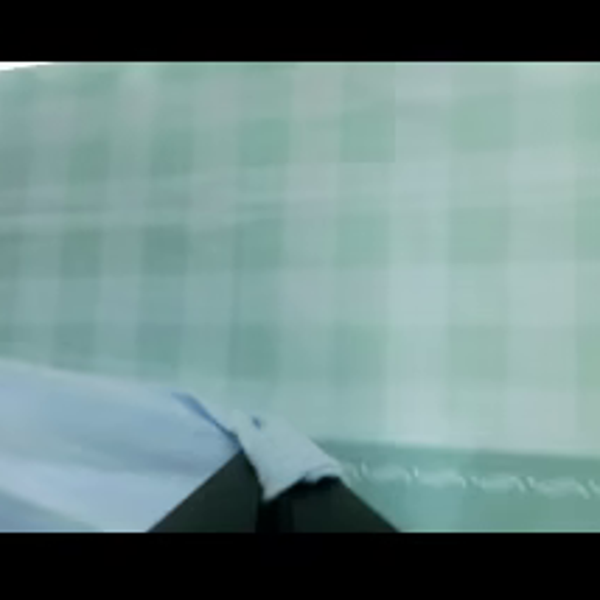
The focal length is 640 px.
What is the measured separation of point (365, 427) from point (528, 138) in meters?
0.227

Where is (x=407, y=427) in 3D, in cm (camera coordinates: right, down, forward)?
(7.5, 8.8, 44.5)

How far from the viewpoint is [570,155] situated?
446 millimetres

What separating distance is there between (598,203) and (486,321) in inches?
4.07

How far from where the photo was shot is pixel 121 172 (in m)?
0.537

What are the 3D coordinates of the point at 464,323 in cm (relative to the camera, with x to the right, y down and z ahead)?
(11.3, 1.7, 44.9)

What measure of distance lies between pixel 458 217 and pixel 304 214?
11.3 cm

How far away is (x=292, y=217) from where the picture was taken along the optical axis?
0.496 metres

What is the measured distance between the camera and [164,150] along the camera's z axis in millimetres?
530

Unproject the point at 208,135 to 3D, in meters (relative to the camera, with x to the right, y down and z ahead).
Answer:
(-0.073, -0.132, 0.521)

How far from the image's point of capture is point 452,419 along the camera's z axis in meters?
0.438

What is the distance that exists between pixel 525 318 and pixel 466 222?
0.255 ft

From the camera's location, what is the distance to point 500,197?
45.8 cm

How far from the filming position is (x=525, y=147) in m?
0.455

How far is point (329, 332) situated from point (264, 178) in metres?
0.133

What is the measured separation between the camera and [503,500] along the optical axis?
0.420 metres

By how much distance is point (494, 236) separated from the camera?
45.4cm

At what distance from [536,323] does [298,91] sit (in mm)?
248
